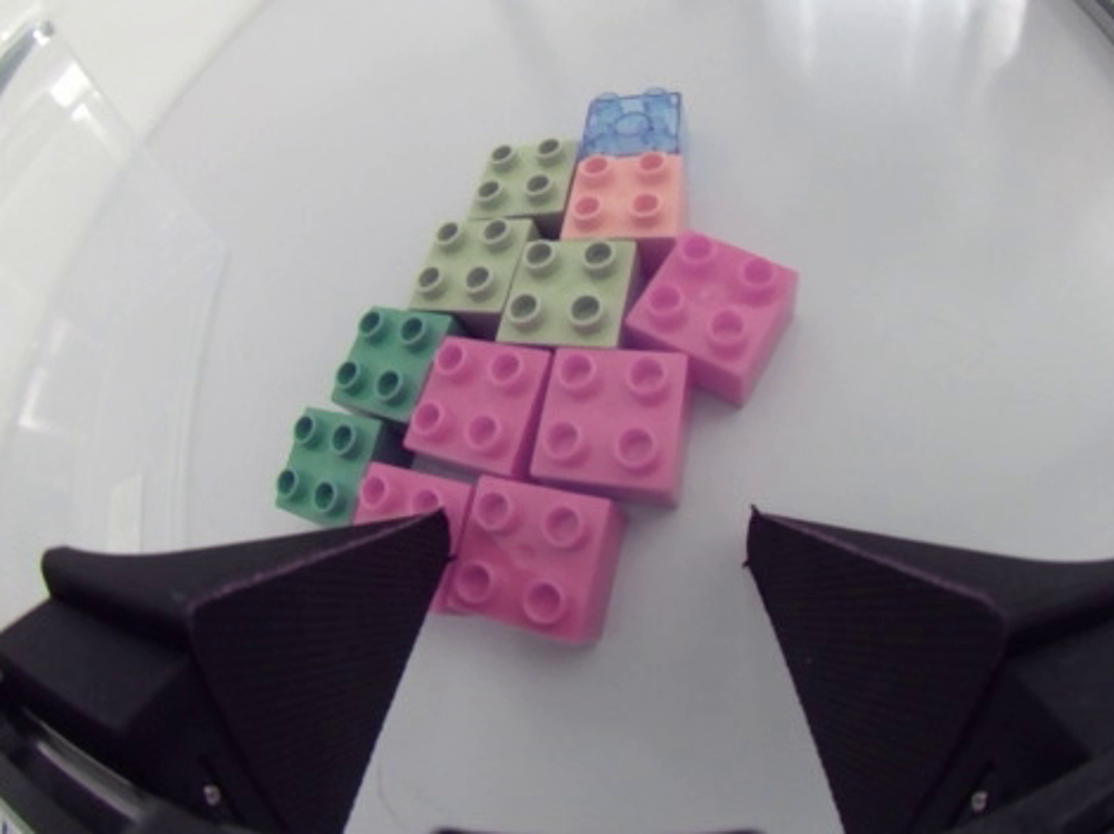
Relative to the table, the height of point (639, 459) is 19 millimetres.
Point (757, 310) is 18 millimetres above the table.
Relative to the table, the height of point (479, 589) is 19 millimetres.
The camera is 126 millimetres above the table.
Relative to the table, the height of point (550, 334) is 19 millimetres.
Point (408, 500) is 21 millimetres above the table.
